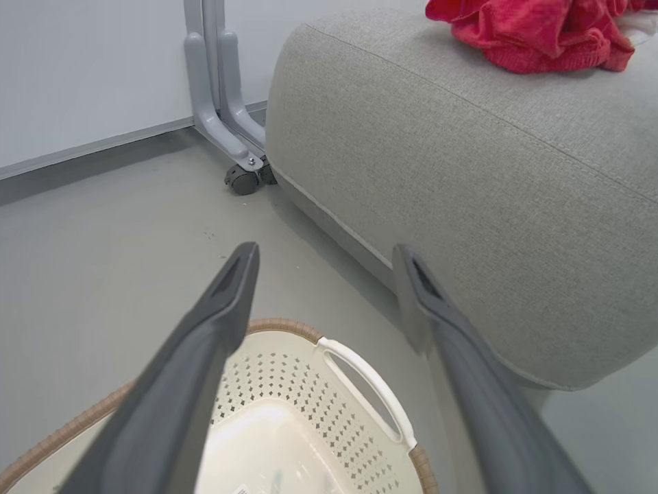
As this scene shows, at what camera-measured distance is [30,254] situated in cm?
48.4

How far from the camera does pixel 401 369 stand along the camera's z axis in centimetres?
47.8

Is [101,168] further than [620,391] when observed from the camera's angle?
Yes

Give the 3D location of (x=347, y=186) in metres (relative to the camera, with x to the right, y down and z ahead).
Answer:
(0.024, -0.079, 0.435)

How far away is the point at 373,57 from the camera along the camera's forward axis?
369mm

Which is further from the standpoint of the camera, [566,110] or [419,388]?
[419,388]

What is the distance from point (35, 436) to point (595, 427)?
0.706 metres

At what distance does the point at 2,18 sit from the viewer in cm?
38.6

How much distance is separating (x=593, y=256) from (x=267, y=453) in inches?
14.79

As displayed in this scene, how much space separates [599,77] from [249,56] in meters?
0.603

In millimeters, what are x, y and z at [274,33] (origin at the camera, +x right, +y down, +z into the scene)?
(-114, -452, 685)

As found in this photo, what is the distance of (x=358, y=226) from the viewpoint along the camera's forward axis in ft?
1.486

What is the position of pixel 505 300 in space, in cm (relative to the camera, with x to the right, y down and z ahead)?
(17.7, 5.4, 34.3)

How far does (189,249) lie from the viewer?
544mm

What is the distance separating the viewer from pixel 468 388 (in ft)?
0.211

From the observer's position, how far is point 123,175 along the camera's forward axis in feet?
2.066

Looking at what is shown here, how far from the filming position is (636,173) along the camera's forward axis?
0.267 m

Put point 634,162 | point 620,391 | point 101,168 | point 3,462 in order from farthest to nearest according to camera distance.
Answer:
point 101,168 > point 620,391 > point 3,462 > point 634,162

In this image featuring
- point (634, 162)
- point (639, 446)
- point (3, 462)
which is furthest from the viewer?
point (639, 446)

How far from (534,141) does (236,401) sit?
39.7cm

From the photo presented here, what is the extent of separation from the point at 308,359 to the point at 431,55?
34.1 cm

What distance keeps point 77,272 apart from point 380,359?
463 millimetres

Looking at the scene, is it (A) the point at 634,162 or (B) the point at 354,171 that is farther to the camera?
(B) the point at 354,171
